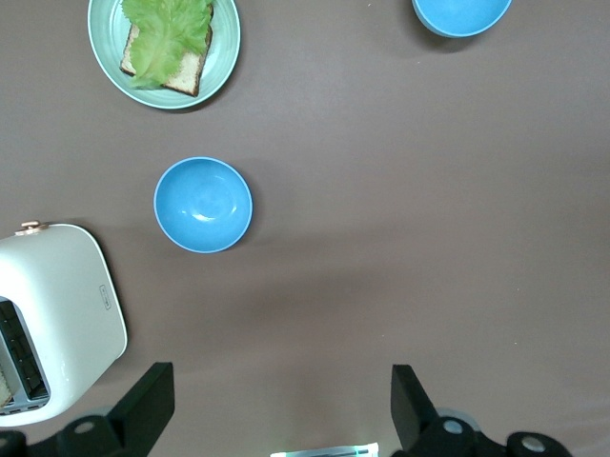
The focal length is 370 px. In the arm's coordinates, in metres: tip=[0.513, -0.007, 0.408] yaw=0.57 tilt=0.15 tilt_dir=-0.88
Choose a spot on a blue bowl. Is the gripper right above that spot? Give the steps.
Blue bowl: pixel (202, 197)
Where the gripper would land: (295, 209)
Offset right in the picture ~ -0.138 m
Offset up in the picture ~ 0.023 m
Picture right, in the arm's axes = (cos(yaw), sin(yaw)) = (cos(0.57), sin(0.57)) = (0.842, 0.540)
Picture up, in the arm's axes = (-sin(yaw), cos(yaw)) = (-0.540, 0.842)
Move = offset right * picture right + offset up * picture up = -0.138 * (0.842, 0.540) + 0.023 * (-0.540, 0.842) = (-0.129, -0.055) m
Goal = tip + move = (0.513, -0.007) + (-0.129, -0.055) = (0.384, -0.062) m
Length of the move = sqrt((-0.129)**2 + (-0.055)**2) = 0.140 m
Lined up (within 0.02 m)? 0.140 >= 0.02, so no
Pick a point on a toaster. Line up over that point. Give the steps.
Toaster: pixel (62, 324)
Where the gripper would land: (295, 209)
Offset right in the picture ~ -0.282 m
Offset up in the picture ~ -0.105 m
Picture right, in the arm's axes = (cos(yaw), sin(yaw)) = (cos(0.57), sin(0.57)) = (0.842, 0.540)
Picture up, in the arm's axes = (-sin(yaw), cos(yaw)) = (-0.540, 0.842)
Move = offset right * picture right + offset up * picture up = -0.282 * (0.842, 0.540) + (-0.105) * (-0.540, 0.842) = (-0.181, -0.241) m
Goal = tip + move = (0.513, -0.007) + (-0.181, -0.241) = (0.332, -0.248) m
Length of the move = sqrt((-0.181)**2 + (-0.241)**2) = 0.301 m
Lined up already (within 0.02 m)? 0.301 >= 0.02, so no
